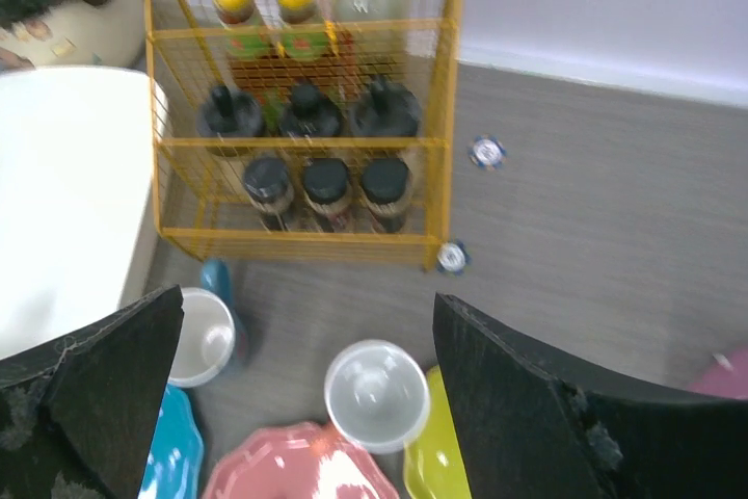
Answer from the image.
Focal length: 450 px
If the robot clears objects from left to right in the image, which does it pick first, the poker chip at (487, 153) or the small bottle at (325, 176)?

the small bottle

Turned a quarter turn counterclockwise, would the poker chip at (487, 153) sit above the small bottle at (325, 176) in the picture?

yes

